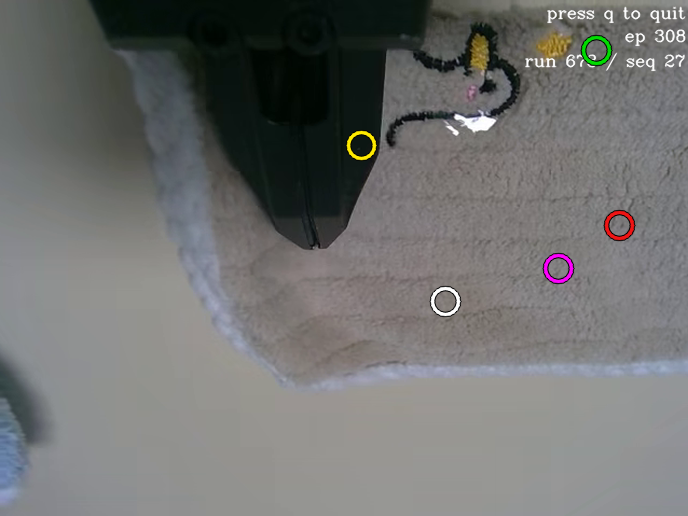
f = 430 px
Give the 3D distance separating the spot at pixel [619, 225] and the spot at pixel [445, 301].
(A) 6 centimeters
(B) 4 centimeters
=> A
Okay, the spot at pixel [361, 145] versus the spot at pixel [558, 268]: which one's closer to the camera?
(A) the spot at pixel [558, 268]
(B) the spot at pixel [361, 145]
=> B
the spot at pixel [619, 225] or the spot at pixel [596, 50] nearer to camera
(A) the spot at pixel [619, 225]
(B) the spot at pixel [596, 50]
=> B
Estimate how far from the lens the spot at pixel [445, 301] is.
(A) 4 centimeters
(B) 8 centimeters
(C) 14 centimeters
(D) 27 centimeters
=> C
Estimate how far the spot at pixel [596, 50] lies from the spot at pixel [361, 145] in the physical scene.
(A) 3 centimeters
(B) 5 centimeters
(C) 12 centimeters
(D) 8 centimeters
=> D
